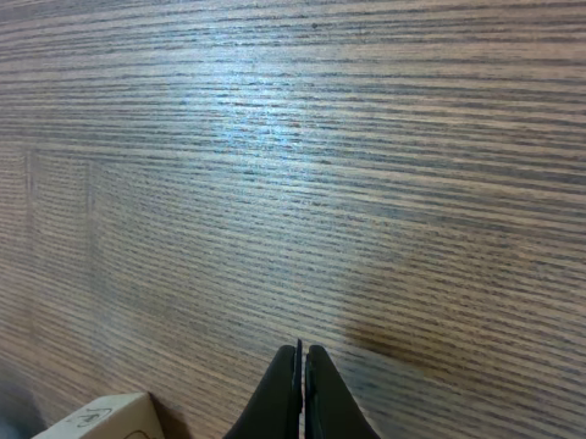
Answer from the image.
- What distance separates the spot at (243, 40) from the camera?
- 108 millimetres.
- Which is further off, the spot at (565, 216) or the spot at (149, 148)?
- The spot at (149, 148).
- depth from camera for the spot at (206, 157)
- 119 millimetres.
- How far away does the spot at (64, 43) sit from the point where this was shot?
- 140 millimetres.
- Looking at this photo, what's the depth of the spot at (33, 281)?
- 166 millimetres.
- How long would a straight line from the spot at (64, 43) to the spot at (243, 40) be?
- 76 millimetres.
